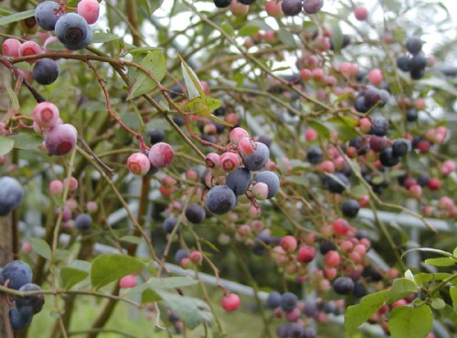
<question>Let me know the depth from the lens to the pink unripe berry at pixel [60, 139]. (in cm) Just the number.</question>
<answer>34.9</answer>
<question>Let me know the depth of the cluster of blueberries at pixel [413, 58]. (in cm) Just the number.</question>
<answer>66.9</answer>
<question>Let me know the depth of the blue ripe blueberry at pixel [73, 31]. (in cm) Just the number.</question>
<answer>37.1</answer>
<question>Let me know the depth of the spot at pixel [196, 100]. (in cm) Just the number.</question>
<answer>38.5</answer>
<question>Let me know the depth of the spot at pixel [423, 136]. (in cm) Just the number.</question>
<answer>71.2</answer>
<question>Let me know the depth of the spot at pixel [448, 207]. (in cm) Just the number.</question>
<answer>71.6</answer>
